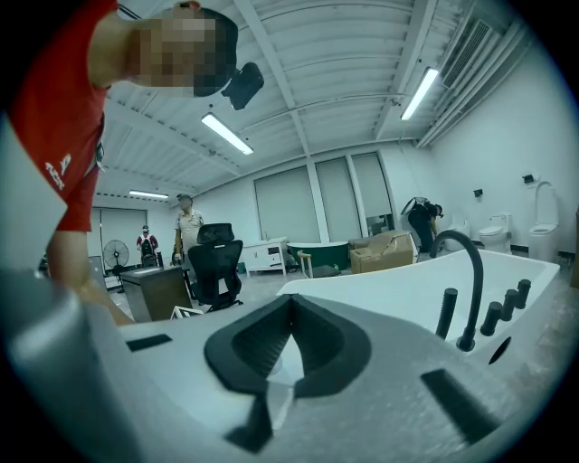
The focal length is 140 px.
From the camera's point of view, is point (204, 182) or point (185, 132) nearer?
point (185, 132)

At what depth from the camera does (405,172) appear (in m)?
2.553

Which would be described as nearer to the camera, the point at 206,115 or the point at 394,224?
the point at 206,115

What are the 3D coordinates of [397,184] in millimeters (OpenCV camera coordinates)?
(2519, -1050, 2637)

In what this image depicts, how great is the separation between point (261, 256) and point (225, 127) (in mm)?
2525

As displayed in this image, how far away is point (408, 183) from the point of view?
254.5 centimetres

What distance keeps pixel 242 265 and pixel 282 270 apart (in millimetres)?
1093

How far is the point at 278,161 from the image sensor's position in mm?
3232

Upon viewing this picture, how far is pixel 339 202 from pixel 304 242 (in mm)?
1322

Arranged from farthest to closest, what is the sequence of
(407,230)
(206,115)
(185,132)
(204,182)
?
(204,182), (407,230), (185,132), (206,115)

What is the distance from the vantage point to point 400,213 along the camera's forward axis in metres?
2.646

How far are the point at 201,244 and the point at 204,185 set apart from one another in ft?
12.609

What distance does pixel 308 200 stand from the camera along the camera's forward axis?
3326mm

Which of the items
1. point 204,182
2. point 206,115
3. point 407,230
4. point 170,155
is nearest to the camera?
point 206,115

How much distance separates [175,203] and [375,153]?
267.20 inches

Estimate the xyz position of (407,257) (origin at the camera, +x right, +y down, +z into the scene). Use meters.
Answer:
(1.504, 0.367, 1.416)

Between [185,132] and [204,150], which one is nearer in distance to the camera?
[185,132]

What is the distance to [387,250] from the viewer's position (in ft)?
5.014

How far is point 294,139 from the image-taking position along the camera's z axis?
2712 millimetres

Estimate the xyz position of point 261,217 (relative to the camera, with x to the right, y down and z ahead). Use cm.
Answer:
(-77.1, -30.7, 366.5)

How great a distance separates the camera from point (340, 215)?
3.164 meters

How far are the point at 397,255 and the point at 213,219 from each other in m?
4.618

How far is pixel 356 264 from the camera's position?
1.755 m
